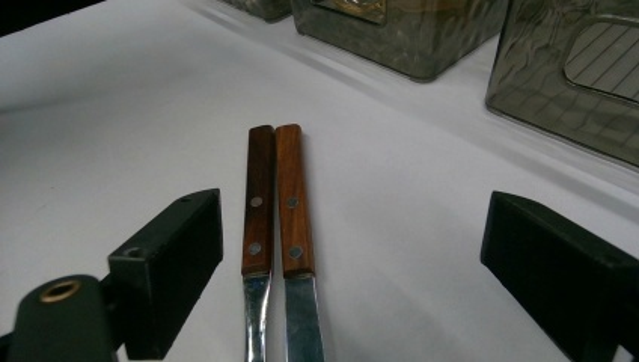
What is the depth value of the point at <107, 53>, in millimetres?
roughly 345 mm
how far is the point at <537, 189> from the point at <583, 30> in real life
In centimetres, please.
roughly 7.0 cm
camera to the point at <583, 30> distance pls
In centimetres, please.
roughly 13.8 cm
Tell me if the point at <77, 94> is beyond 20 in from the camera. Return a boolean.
false
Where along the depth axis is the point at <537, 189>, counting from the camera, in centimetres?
roughly 15.4 cm
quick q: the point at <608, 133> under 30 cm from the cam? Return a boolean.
true
